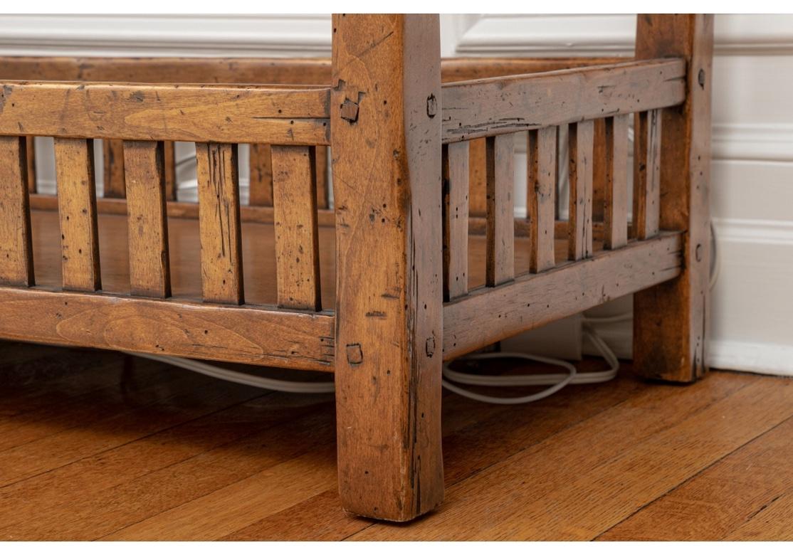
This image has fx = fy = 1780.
The horizontal wooden rail @ (x=557, y=97) appears at a camera distance of 6 ft.
